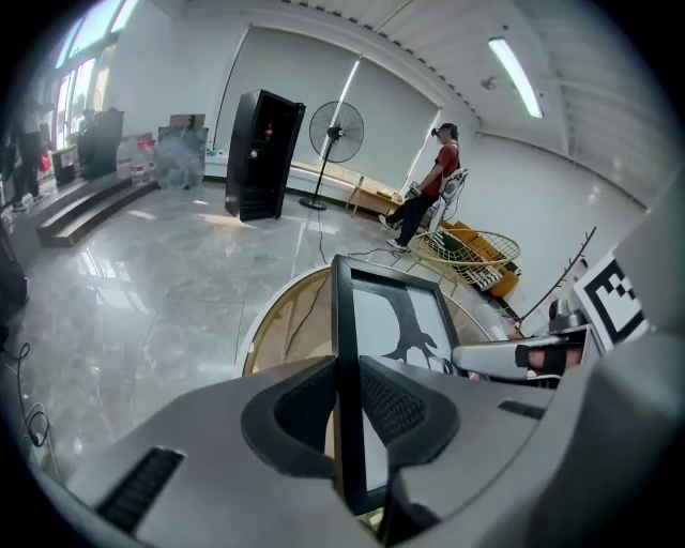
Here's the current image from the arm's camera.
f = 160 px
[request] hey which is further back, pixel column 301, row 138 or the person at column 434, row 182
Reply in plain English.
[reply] That's pixel column 301, row 138.
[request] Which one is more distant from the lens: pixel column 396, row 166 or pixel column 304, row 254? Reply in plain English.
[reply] My answer is pixel column 396, row 166.
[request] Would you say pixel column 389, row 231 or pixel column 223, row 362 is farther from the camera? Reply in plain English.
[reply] Pixel column 389, row 231 is more distant.
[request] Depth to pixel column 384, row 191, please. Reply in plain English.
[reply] The depth is 3.05 m.
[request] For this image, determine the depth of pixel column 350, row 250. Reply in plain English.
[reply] Close to 1.50 m.
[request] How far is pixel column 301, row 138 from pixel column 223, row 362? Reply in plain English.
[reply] Somewhere around 3.01 m.
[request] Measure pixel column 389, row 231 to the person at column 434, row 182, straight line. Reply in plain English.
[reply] Roughly 1.13 m.
